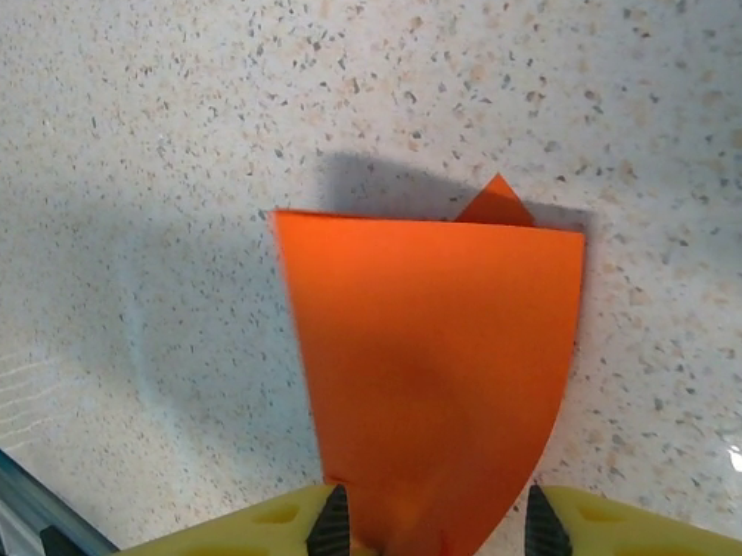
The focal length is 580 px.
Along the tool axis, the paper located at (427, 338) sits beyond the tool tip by 8.4 cm.
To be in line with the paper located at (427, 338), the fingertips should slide 0.2 cm left.
